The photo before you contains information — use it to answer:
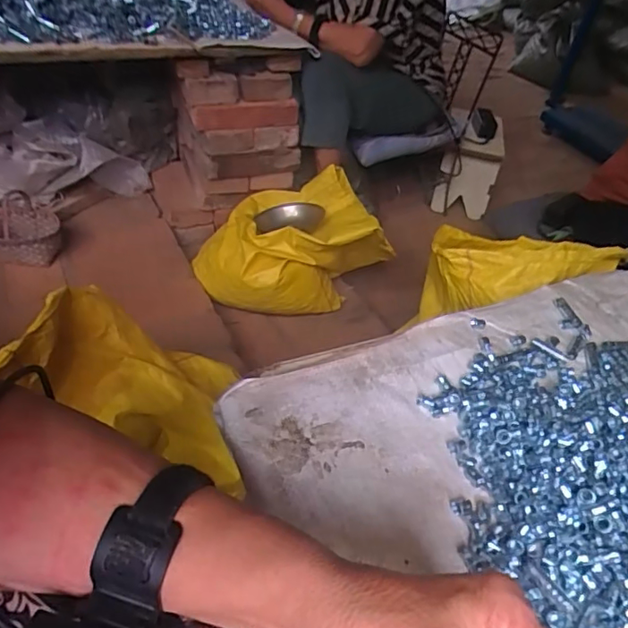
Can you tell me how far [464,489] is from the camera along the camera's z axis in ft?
1.396

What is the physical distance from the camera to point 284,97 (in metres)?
1.295

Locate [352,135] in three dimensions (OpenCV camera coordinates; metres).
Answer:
(0.105, -0.494, 1.485)

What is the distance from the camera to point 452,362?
0.526m

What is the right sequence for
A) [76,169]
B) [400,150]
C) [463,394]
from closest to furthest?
[463,394] < [76,169] < [400,150]

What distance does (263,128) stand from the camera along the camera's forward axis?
1317mm

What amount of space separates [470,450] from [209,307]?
0.894m

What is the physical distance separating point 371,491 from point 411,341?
17.4 centimetres

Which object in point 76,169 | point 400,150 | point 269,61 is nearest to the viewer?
point 269,61

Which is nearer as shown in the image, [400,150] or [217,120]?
[217,120]

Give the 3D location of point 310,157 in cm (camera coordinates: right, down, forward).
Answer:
(-0.8, -41.7, 143.2)

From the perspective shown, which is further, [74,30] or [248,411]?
[74,30]

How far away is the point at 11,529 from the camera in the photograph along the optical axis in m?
0.262

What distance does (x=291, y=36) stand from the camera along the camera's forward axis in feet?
4.150

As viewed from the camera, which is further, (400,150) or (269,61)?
(400,150)

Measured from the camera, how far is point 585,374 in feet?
1.768

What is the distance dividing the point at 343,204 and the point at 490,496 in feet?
3.320

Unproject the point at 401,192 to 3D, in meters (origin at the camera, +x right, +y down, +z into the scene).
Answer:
(0.292, -0.406, 1.793)

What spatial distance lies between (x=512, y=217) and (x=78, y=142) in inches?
45.40

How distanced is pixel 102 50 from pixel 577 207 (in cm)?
114.3

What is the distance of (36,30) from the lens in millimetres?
1060

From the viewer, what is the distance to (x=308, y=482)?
15.87 inches

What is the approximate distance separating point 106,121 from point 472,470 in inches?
56.91
